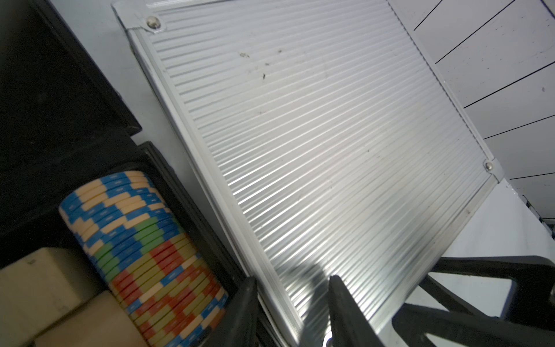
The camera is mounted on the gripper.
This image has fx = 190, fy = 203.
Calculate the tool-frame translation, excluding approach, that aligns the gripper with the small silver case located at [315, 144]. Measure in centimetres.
1.6 to the right, 5.4 up
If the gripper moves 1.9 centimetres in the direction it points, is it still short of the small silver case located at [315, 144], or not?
Yes
